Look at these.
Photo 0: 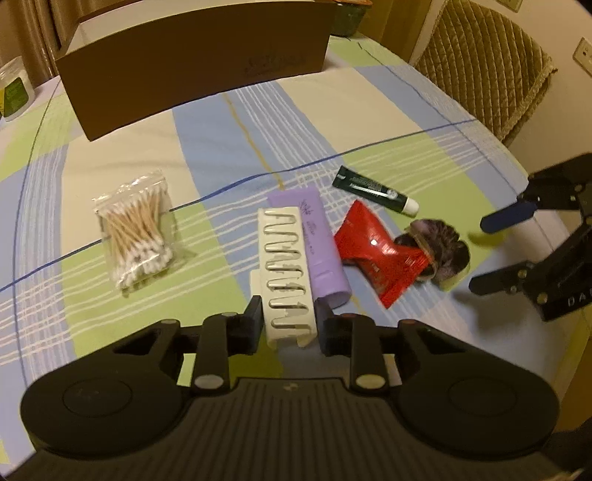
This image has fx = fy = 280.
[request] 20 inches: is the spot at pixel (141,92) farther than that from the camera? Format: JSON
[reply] {"value": false}
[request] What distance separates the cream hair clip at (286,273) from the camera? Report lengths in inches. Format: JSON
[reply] {"value_in": 6.1}
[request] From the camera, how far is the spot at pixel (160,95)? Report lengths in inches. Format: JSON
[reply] {"value_in": 10.4}
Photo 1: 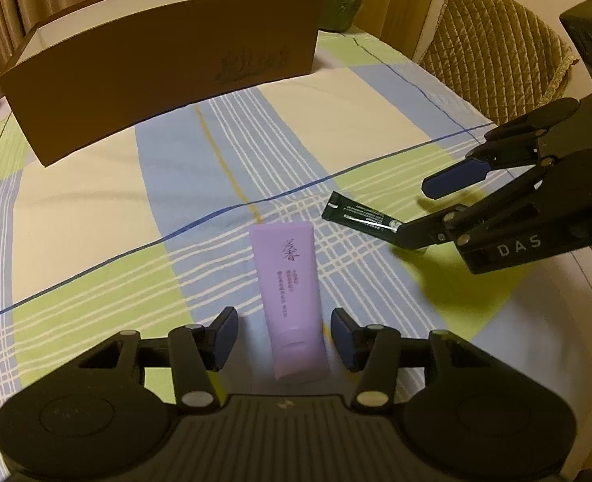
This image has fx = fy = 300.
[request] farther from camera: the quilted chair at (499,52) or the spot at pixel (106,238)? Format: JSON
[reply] {"value": "quilted chair at (499,52)"}
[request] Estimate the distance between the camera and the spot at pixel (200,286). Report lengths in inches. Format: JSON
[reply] {"value_in": 7.2}
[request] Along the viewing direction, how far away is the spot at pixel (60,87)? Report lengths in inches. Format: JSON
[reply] {"value_in": 6.8}
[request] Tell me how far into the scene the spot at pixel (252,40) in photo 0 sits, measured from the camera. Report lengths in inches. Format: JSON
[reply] {"value_in": 10.3}
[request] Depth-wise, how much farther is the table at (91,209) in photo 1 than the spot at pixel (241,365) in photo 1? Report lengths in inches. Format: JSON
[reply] {"value_in": 1.7}
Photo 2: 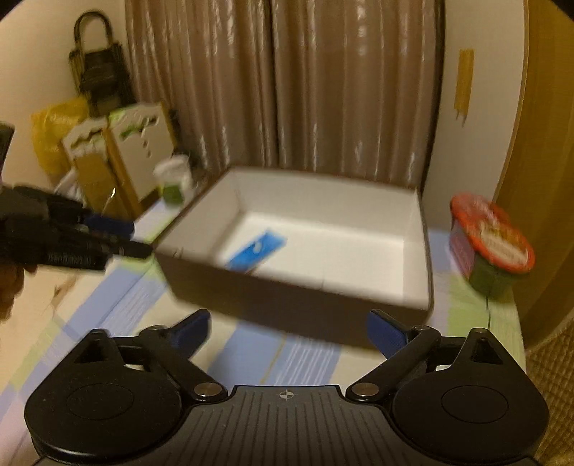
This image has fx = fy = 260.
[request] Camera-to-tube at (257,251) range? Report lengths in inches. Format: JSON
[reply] {"value_in": 17.7}
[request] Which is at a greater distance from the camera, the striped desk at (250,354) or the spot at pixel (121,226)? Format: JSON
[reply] {"value": "striped desk at (250,354)"}
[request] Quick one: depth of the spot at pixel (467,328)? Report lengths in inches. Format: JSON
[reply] {"value_in": 12.5}
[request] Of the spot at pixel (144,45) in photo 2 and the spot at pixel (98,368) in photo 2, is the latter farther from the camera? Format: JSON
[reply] {"value": false}
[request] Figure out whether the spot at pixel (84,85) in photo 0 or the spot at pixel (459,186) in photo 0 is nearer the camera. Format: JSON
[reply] {"value": "spot at pixel (84,85) in photo 0"}
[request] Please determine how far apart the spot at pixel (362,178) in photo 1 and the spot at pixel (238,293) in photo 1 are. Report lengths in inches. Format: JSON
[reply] {"value_in": 5.6}
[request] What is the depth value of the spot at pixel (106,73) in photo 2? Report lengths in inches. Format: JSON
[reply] {"value_in": 46.8}
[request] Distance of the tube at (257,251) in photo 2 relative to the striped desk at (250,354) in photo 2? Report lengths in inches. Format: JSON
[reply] {"value_in": 7.2}
